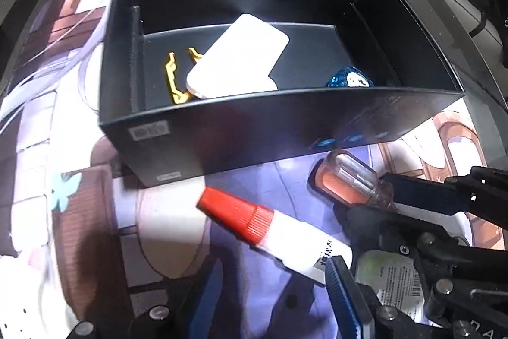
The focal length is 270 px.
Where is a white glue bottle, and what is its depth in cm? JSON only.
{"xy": [301, 245], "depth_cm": 12.3}
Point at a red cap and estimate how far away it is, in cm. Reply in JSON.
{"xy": [248, 220], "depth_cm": 12.5}
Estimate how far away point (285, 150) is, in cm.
14.2
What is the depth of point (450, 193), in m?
0.128
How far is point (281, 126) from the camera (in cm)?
10.9
